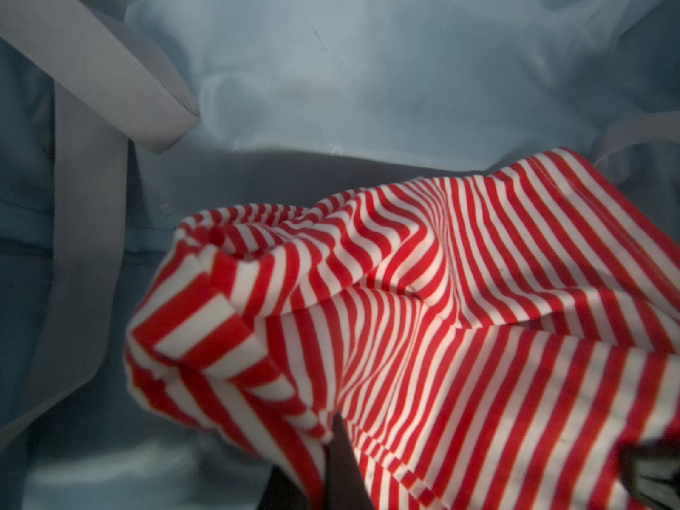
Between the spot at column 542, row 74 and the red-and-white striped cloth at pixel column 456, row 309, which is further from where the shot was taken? The spot at column 542, row 74 is the more distant one.
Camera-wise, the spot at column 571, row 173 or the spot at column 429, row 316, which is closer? The spot at column 429, row 316 sits closer.
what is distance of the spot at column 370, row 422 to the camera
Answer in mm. The camera is 125mm from the spot at column 370, row 422.
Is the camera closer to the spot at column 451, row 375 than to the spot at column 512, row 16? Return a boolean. true
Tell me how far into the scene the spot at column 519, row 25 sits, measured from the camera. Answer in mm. Roughly 212mm from the viewpoint.
